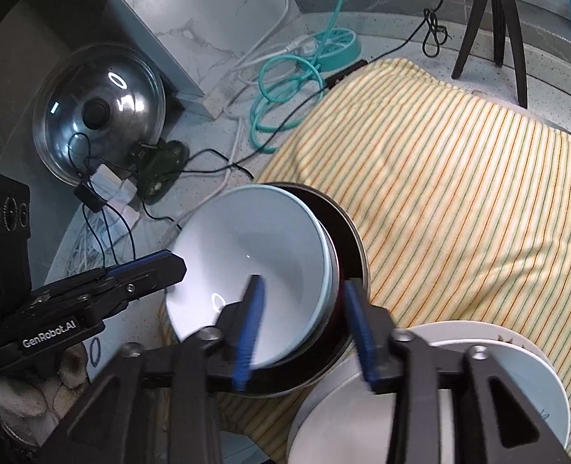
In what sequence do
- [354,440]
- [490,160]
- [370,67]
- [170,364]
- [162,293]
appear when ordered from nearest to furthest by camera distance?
[170,364] < [354,440] < [490,160] < [370,67] < [162,293]

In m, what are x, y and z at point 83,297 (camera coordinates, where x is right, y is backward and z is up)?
(-0.099, -0.100, -0.033)

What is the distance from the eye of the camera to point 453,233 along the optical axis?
179 mm

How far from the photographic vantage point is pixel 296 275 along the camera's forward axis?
0.493ft

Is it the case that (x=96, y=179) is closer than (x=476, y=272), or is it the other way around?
(x=476, y=272)

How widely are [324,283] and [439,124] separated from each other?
0.700 feet

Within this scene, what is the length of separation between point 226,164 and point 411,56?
1.113ft

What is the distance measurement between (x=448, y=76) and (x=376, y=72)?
0.113 metres

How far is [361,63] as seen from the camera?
0.306 m

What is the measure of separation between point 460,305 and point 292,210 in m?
0.137

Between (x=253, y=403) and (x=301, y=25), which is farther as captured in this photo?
(x=301, y=25)

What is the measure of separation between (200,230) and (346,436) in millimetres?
172

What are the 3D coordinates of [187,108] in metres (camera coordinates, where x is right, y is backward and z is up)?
(-0.217, -0.508, 0.265)

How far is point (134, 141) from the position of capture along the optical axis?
1.546 ft

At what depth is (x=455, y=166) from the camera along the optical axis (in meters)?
0.198

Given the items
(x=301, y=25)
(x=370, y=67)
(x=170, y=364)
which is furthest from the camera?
(x=301, y=25)

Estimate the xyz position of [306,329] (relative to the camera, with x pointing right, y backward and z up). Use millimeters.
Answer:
(9, -118, -45)

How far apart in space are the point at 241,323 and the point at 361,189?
0.589 feet

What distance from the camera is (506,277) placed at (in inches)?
5.67

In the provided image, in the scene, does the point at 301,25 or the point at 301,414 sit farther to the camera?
the point at 301,25

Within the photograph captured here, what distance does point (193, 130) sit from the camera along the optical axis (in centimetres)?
47.6

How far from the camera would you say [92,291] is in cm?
10.8

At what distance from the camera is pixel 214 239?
0.178 meters
